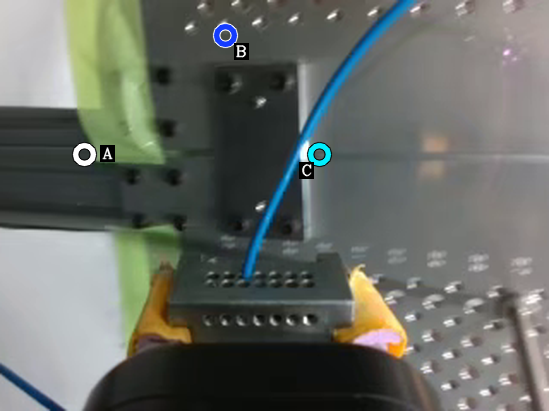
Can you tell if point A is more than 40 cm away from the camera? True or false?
false

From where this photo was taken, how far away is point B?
Point B sits about 28.2 cm away.

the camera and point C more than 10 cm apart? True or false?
true

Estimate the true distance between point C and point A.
About 16.2 cm.

